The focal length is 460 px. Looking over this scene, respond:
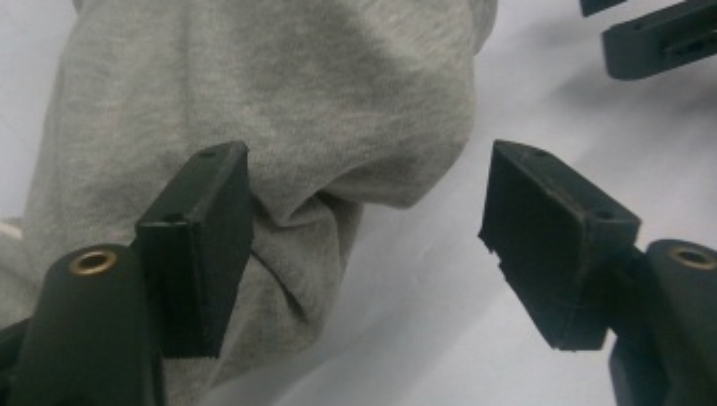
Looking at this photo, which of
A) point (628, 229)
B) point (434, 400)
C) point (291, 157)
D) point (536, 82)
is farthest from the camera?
point (536, 82)

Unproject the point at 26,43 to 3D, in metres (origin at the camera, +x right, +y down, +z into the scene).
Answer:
(-0.150, -0.072, 0.204)

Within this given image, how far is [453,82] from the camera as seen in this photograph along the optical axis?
108mm

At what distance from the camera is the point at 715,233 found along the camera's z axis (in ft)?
0.634

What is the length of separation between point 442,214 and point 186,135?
0.105 metres

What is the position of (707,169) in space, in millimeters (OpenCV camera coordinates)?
(160, -15, 215)

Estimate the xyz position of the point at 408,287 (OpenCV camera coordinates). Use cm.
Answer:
(1.7, 2.9, 16.0)

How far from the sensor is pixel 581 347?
85mm

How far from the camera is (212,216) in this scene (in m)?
0.079

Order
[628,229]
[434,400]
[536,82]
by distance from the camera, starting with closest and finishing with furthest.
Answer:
[628,229], [434,400], [536,82]

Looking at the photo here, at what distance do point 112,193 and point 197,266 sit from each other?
40mm

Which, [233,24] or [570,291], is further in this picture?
[233,24]

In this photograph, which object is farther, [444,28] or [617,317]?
[444,28]

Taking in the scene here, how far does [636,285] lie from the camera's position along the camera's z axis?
75 mm

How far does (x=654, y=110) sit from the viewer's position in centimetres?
23.4

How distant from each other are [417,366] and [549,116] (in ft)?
0.457

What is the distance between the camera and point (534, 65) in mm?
242

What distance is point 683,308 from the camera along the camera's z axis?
6.4cm

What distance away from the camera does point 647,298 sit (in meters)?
0.072

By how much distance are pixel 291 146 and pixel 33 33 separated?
0.602ft

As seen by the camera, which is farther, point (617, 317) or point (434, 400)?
point (434, 400)

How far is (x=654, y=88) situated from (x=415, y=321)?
19.0 cm

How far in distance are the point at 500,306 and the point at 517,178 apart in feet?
0.257
